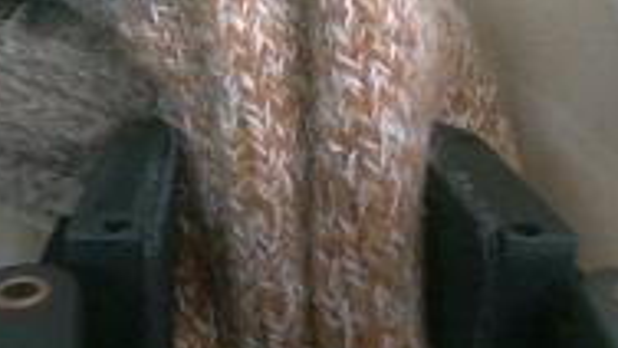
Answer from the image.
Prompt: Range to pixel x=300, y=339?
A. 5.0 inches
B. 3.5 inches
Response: B

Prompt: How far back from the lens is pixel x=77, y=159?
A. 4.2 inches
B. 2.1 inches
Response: A

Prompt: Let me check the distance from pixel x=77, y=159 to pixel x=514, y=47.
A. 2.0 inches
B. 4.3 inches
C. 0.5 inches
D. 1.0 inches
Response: B

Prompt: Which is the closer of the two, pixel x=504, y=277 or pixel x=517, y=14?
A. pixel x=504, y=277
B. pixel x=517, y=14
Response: A

